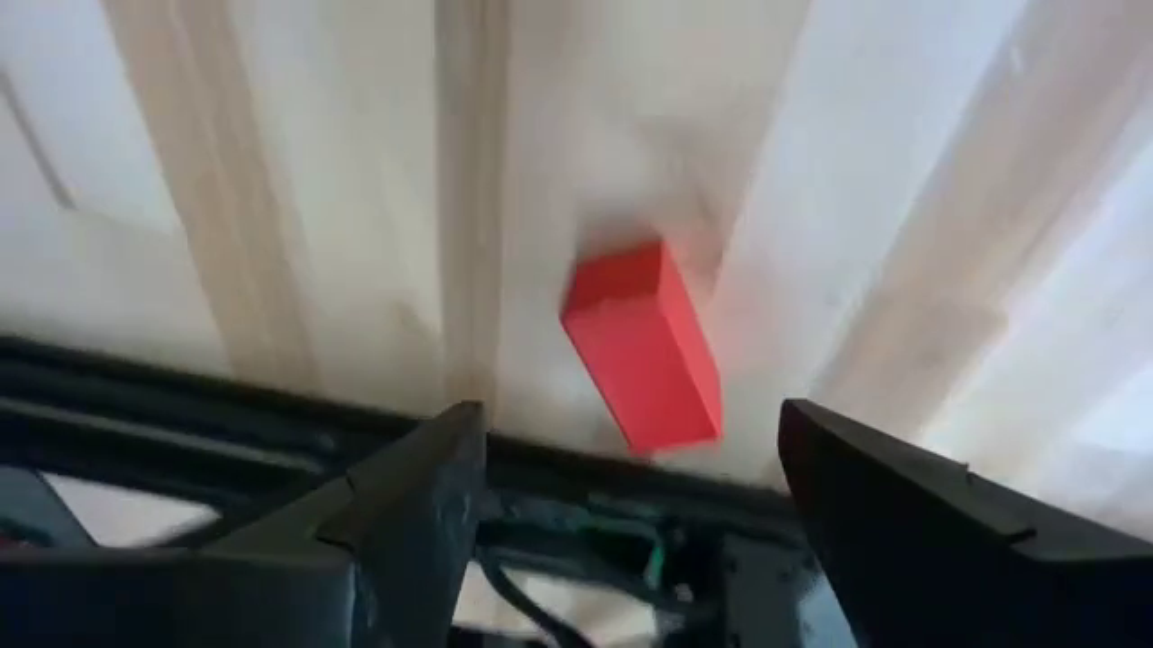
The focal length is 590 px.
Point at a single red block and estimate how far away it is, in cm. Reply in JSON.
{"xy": [644, 346], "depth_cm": 16.2}
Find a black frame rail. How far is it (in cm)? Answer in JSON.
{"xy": [215, 432], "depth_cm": 24.2}
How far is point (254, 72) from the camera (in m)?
0.16
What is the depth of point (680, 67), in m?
0.14
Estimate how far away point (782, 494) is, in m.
0.24
